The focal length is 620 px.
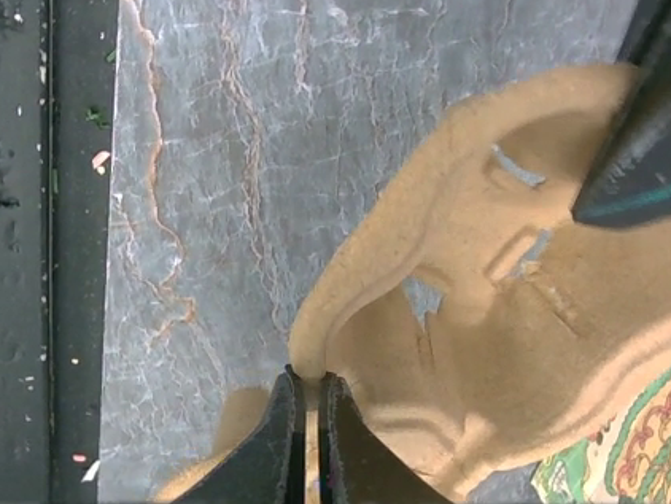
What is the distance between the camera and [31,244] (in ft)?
0.88

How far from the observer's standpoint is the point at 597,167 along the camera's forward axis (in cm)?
12.4

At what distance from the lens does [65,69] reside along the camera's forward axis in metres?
0.24

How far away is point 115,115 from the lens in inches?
10.09

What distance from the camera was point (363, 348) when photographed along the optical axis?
6.21 inches

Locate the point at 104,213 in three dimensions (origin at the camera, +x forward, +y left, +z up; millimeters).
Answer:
(274, 102, 17)

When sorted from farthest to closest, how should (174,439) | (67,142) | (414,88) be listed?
(174,439), (414,88), (67,142)

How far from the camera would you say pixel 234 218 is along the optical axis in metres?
0.29

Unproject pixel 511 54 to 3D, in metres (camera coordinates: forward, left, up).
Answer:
(0.290, -0.080, 0.089)

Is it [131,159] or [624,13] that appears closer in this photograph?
[131,159]

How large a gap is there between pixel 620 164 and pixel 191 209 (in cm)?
20.4

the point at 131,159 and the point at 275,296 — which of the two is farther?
the point at 275,296

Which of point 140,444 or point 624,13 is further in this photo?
point 140,444

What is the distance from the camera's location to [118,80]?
25.0cm

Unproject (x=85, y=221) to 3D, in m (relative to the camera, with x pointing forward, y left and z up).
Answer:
(0.274, 0.111, 0.013)

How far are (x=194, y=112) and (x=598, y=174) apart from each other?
0.18 metres

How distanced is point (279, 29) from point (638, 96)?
0.579ft

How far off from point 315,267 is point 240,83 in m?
0.10

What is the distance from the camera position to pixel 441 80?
28.7 cm

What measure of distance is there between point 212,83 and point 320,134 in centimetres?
5.2

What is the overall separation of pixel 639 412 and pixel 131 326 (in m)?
0.29

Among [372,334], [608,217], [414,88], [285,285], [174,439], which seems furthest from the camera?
[174,439]

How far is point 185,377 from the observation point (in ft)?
1.06
